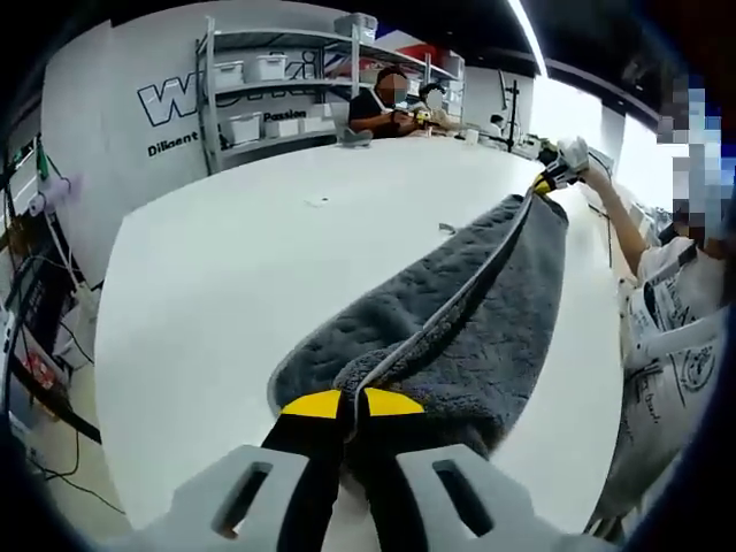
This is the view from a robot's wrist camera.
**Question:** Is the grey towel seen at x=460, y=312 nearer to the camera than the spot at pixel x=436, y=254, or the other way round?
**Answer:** The grey towel seen at x=460, y=312 is the nearer one.

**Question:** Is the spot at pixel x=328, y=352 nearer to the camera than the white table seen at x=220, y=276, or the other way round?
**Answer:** The spot at pixel x=328, y=352 is the nearer one.

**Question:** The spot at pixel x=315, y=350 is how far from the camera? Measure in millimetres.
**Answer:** 198 millimetres.

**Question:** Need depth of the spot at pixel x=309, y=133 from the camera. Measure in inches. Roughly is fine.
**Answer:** The depth is 78 inches.

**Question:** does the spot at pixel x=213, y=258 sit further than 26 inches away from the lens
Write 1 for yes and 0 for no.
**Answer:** 0

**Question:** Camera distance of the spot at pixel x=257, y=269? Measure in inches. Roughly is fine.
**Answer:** Depth: 12 inches.

